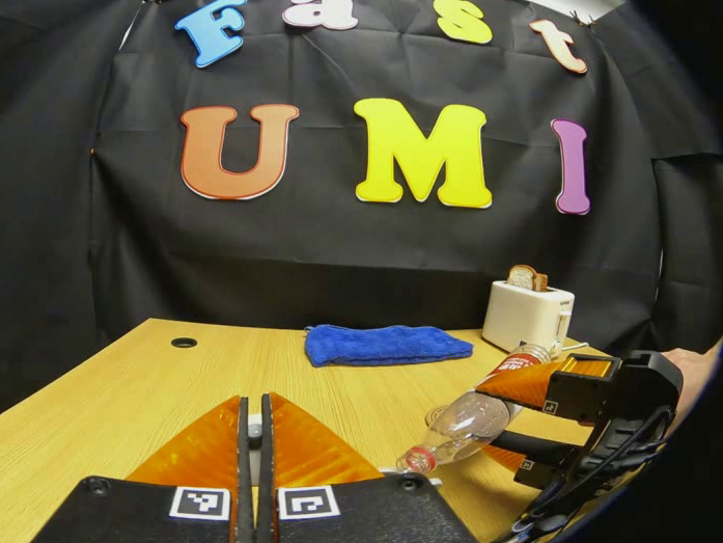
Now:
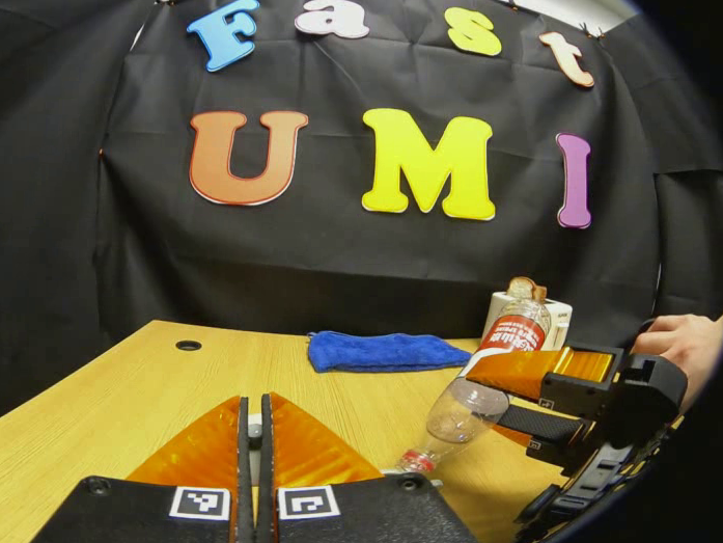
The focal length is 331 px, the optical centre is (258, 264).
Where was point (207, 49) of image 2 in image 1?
[196, 45]
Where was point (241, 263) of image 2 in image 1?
[235, 258]
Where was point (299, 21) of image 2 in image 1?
[287, 14]
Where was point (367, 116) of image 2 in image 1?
[359, 107]
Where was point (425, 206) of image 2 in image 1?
[420, 195]
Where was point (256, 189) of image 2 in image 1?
[248, 183]
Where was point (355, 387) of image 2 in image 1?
[353, 381]
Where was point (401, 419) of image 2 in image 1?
[401, 413]
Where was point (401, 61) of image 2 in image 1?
[391, 51]
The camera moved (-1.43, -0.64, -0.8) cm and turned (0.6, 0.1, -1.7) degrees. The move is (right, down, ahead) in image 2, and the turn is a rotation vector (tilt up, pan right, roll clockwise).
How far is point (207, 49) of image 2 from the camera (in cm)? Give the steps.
Match in image 1: (196, 45)
Lens distortion: too large to triangulate
Depth by eye ≈ 85.6 cm
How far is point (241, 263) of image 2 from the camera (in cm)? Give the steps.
Match in image 1: (235, 258)
Lens distortion: small
Without the rotation = (235, 258) rotated by (-0.6, -0.1, 1.7) degrees = (235, 261)
Parallax in x = 235 − 241 = -6 px, too small to triangulate
Depth by eye ≈ 80.5 cm
